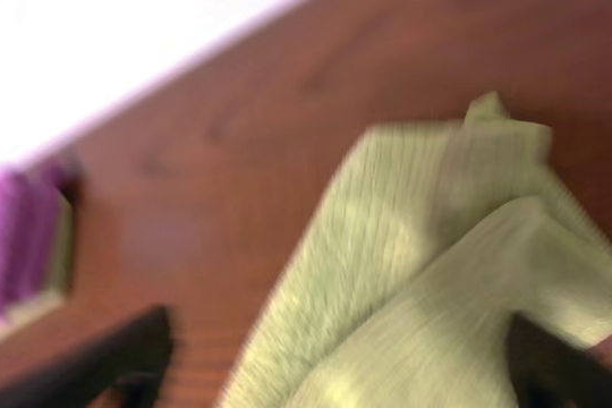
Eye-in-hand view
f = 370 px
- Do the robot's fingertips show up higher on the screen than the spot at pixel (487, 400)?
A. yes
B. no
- A.
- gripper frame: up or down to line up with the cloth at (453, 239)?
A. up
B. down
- B.
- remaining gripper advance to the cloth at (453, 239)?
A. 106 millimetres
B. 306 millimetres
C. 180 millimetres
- A.
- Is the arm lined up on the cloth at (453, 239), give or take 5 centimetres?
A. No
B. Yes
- A.
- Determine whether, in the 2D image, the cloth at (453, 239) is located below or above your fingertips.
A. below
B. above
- B.
